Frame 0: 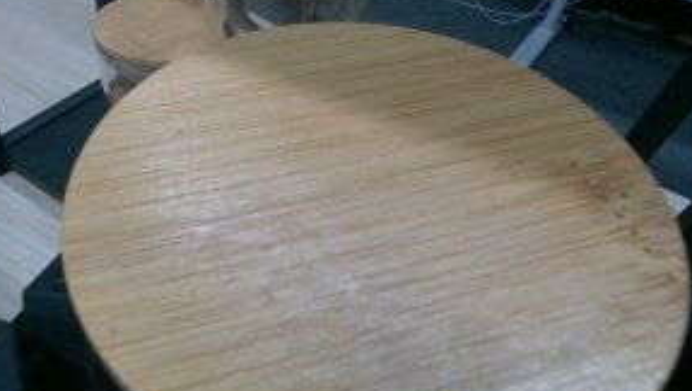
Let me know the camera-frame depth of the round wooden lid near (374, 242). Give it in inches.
2.6 inches
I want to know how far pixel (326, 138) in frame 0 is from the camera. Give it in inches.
3.1 inches
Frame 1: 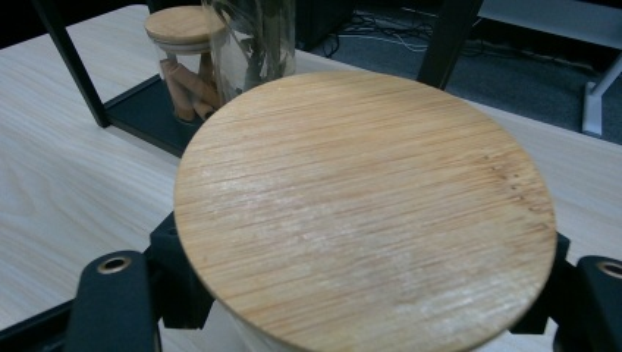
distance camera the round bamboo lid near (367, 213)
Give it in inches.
2.6 inches
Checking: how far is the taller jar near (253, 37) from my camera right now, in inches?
8.7 inches
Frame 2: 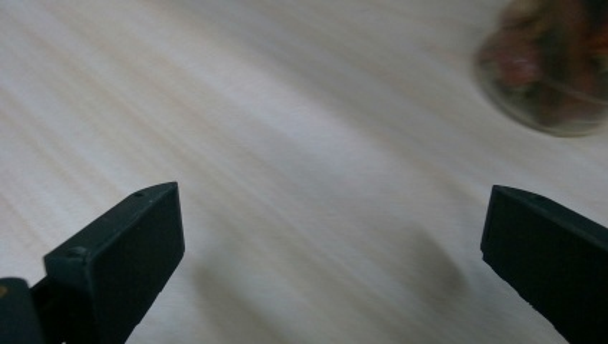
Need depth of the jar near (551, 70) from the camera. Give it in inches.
4.3 inches
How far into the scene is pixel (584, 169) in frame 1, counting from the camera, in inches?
12.4 inches
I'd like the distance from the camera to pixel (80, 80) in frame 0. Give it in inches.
14.4 inches
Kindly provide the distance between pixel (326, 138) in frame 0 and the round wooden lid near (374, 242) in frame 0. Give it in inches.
0.8 inches
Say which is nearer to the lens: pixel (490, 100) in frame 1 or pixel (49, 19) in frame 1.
pixel (49, 19) in frame 1
